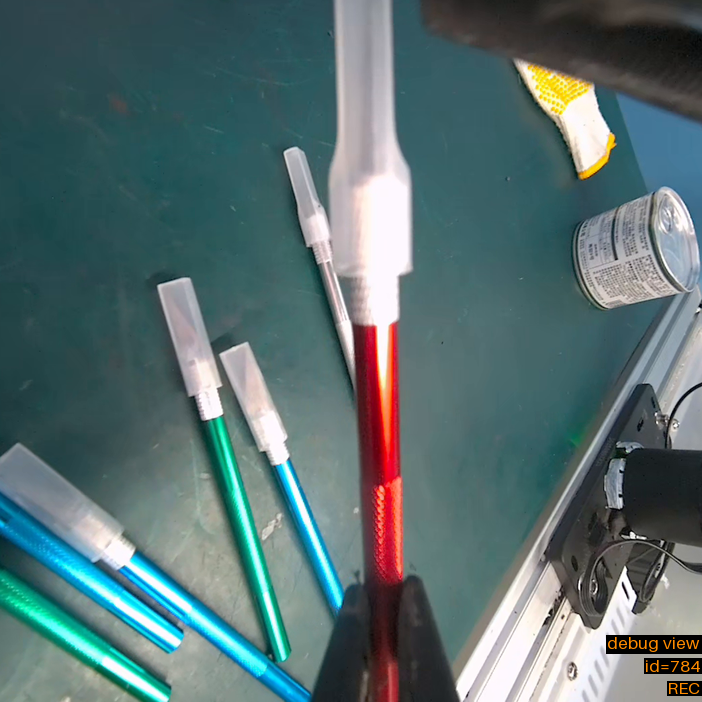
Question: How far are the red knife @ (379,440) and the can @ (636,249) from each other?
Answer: 316 mm

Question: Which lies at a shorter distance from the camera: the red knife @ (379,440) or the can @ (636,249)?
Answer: the red knife

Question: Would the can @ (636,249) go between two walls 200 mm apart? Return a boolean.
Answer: true

